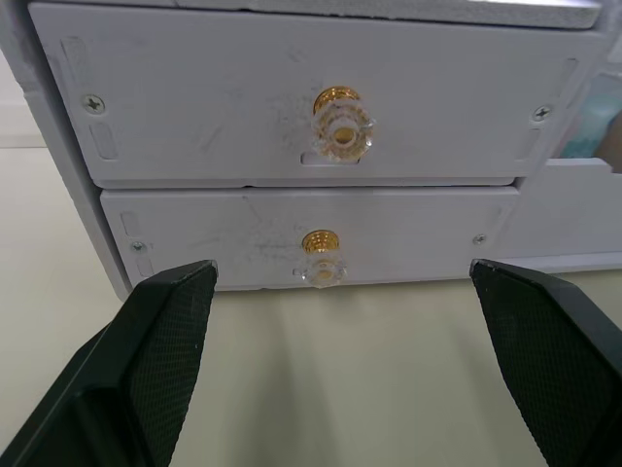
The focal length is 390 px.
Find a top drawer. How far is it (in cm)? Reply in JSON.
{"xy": [208, 92], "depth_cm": 9.7}
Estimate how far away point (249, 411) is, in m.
0.129
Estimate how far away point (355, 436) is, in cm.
12.5
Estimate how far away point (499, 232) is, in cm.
14.7
